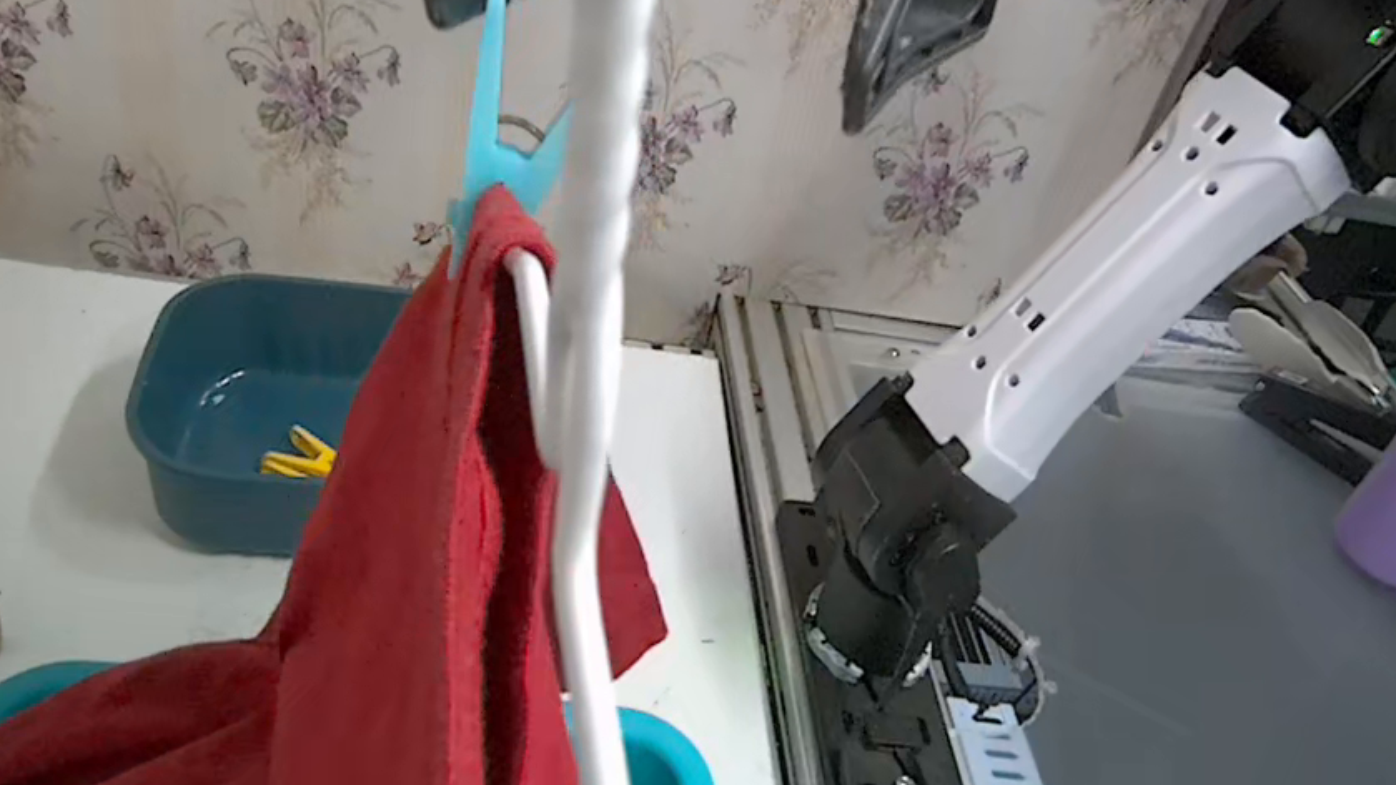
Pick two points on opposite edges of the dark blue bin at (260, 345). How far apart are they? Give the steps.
Physical span ≈ 16.7 cm
Edge pixels: (179, 539), (296, 278)
Apparent span = √((296 - 179)² + (539 - 278)²) = 286 px
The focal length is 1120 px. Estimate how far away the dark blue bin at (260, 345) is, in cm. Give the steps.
Distance = focal length · physical span / apparent span = 1120 · 16.7 / 286 = 65.4 cm
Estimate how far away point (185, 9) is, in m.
0.726
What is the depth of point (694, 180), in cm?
81.4
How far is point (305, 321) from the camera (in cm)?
67.6
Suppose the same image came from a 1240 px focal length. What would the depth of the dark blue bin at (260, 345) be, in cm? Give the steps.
Distance = focal length · physical span / apparent span = 1240 · 16.7 / 286 = 72.4 cm
